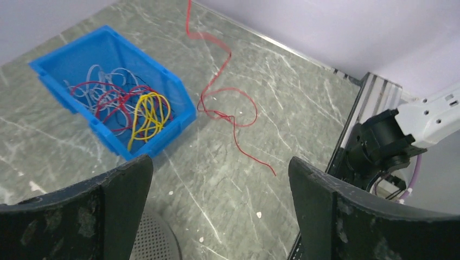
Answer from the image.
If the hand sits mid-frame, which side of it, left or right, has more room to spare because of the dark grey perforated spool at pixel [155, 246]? right
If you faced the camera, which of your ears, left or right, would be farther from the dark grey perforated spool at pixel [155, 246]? left
